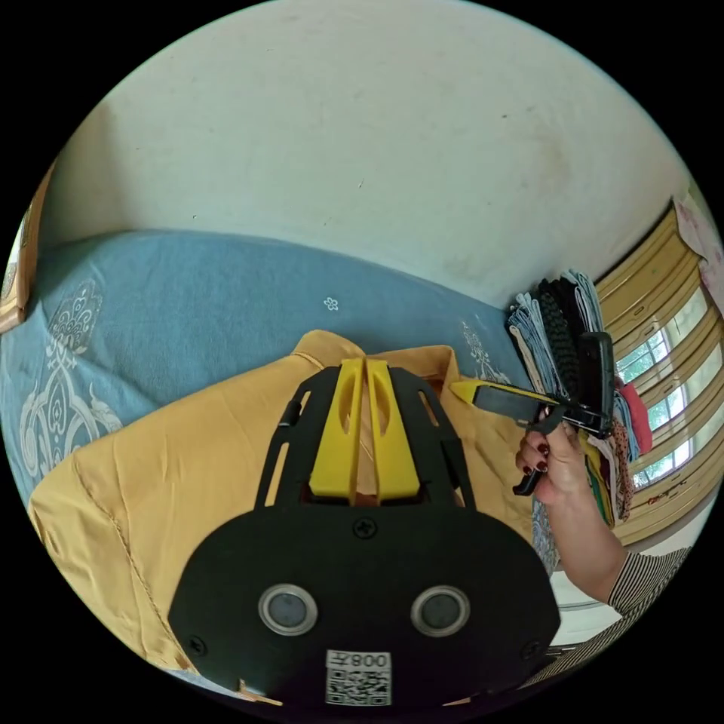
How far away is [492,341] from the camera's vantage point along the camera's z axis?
0.619 meters

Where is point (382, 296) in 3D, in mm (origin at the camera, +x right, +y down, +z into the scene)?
(37, -139, 396)

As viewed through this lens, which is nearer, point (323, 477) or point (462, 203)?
point (323, 477)

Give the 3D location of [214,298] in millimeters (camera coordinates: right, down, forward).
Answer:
(-193, -91, 226)

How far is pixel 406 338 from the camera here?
1.234 feet

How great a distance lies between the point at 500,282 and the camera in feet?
2.182

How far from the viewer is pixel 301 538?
0.044 metres

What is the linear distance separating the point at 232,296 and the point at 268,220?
0.582ft

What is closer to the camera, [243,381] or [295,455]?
[295,455]

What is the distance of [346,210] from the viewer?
332 mm

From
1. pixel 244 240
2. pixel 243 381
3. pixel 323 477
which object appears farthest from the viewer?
pixel 244 240

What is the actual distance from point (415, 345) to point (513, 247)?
0.526 metres

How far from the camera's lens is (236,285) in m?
0.250

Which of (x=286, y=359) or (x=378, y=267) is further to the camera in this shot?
(x=378, y=267)

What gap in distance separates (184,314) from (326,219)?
0.977 feet

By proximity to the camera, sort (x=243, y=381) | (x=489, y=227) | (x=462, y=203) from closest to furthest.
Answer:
(x=243, y=381), (x=462, y=203), (x=489, y=227)

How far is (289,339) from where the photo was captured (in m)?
0.258

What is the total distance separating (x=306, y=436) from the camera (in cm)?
7.6

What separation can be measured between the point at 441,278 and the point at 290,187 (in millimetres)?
480

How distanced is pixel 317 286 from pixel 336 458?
0.308 m

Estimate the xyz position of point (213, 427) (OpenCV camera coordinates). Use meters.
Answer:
(-0.137, 0.054, 0.161)

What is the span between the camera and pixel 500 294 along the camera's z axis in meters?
0.736

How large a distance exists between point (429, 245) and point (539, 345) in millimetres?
569
